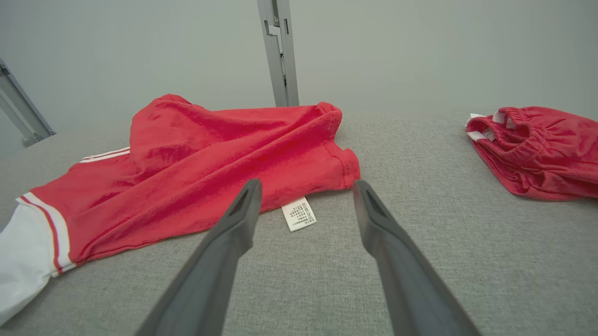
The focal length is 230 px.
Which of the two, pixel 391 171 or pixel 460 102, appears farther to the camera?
pixel 460 102

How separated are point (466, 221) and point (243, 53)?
0.671m

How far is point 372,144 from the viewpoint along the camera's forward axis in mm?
302

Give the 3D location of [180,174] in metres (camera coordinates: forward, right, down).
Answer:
(0.260, -0.133, 0.009)

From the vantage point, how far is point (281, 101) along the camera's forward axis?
0.735 m

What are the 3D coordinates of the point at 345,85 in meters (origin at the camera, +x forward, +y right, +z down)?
(0.675, 0.139, -0.241)

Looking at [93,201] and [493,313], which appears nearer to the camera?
[493,313]

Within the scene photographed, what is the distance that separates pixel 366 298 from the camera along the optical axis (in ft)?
0.513

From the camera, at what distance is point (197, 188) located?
9.21 inches

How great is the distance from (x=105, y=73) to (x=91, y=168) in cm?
65.1

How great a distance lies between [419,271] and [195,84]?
32.14 inches

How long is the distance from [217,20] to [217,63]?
114mm

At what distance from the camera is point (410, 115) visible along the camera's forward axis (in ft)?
1.226

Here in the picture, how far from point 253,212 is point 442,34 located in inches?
27.84

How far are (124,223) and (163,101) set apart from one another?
213 millimetres

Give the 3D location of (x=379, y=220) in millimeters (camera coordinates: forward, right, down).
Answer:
(80, 29, 19)

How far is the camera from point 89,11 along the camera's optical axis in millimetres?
638

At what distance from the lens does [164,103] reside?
1.144 ft

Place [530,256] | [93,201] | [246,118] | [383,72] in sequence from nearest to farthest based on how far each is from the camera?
[530,256] → [93,201] → [246,118] → [383,72]

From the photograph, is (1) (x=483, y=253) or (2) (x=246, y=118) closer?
(1) (x=483, y=253)

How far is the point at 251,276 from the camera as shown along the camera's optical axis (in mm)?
177

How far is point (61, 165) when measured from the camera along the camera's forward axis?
0.347m

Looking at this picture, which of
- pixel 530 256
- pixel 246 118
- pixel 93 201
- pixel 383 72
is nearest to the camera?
pixel 530 256
